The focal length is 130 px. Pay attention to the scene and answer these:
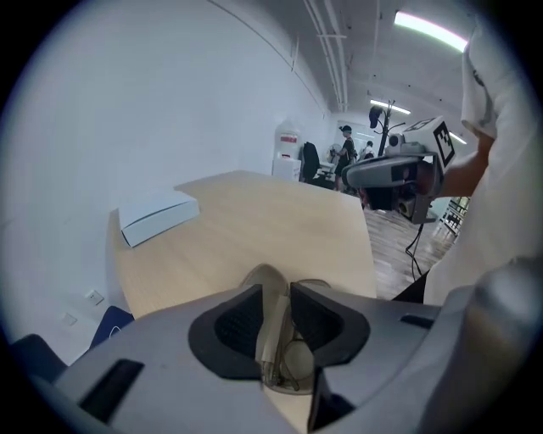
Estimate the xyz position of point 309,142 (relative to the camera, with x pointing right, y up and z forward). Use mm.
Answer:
(680, 1455, 2207)

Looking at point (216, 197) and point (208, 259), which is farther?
point (216, 197)

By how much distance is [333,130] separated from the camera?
4.056m

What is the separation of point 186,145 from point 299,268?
0.900m

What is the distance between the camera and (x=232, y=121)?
851 millimetres

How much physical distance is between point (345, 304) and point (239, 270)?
0.731 ft

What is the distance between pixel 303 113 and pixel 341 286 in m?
2.641

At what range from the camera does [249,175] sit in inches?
38.03

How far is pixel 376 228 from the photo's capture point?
202.2 cm

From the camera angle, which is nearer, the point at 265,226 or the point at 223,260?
the point at 223,260

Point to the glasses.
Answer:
(296, 359)

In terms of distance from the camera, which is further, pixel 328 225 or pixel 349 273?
pixel 328 225

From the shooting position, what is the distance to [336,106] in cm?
355.1

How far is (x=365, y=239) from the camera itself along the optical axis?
37.3 centimetres

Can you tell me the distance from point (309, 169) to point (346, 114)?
12.340ft

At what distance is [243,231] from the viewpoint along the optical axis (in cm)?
35.9

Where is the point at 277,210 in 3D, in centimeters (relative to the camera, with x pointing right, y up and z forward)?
(1.5, 2.9, 49.1)

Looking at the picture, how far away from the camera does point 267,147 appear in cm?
139.5
